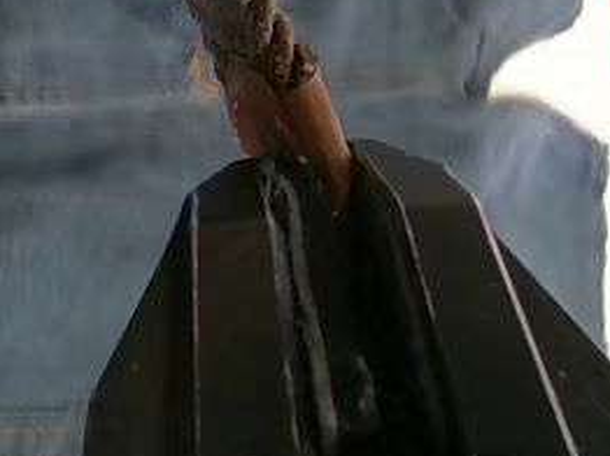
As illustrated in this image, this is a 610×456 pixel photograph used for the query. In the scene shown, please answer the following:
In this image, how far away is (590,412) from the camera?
0.064 metres

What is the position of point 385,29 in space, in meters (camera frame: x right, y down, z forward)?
(0.026, -0.065, 0.298)

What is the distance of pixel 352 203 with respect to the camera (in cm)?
8.2

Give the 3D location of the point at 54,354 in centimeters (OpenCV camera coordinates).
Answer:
(-4.7, 2.3, 16.9)

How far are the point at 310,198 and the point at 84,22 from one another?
0.409 ft

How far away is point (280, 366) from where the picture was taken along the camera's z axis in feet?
0.208

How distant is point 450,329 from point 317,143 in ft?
0.091

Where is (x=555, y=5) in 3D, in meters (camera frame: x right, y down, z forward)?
(0.119, -0.107, 0.443)

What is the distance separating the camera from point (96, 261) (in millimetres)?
179

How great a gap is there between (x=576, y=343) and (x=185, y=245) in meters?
0.030

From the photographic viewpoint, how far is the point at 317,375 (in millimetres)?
67

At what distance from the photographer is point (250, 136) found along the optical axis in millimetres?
94

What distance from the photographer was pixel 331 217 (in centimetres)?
8.1

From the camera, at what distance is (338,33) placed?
276mm

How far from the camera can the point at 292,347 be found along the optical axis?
0.216 feet

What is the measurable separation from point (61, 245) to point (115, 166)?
0.077 ft

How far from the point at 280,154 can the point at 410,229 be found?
20 mm

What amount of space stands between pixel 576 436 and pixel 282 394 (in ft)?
0.063
